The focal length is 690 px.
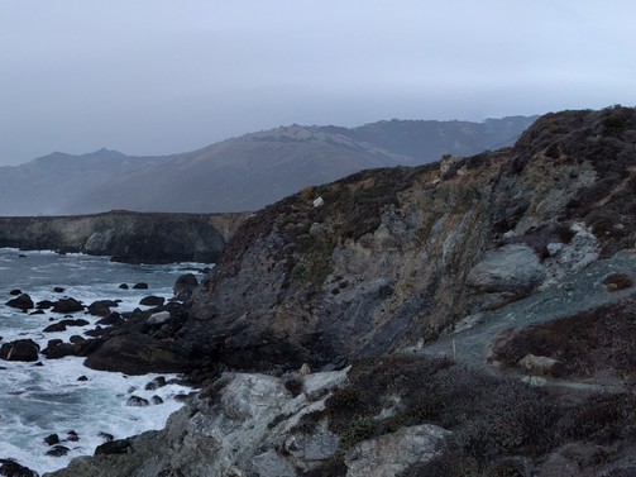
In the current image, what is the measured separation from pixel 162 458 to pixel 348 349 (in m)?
16.2

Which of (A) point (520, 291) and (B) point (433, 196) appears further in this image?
(B) point (433, 196)

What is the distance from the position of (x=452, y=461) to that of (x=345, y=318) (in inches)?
985

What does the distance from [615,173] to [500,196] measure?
18.4 feet

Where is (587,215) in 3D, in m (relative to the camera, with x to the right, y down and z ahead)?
(9.62, -0.81, 24.00)

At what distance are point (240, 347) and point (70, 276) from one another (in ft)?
130

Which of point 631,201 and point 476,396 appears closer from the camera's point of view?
point 476,396

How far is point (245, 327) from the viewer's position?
3847 cm

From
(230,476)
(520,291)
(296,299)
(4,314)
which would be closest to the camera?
(230,476)

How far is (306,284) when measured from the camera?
127ft

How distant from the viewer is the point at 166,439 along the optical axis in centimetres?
1892

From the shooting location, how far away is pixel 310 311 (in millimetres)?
36898

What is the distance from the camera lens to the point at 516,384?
13.3 meters

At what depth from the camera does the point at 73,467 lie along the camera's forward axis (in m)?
20.8

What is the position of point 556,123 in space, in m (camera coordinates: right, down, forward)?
(12.05, -5.80, 33.99)

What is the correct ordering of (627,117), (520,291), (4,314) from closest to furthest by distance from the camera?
(520,291), (627,117), (4,314)

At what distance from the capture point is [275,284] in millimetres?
40284

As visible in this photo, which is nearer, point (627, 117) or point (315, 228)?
point (627, 117)

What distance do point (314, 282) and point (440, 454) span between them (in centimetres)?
2762

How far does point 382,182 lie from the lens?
44.0m

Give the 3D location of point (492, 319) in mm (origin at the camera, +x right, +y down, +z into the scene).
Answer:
(4854, 2247, 18891)

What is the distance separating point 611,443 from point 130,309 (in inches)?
1767

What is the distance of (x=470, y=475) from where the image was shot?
987cm
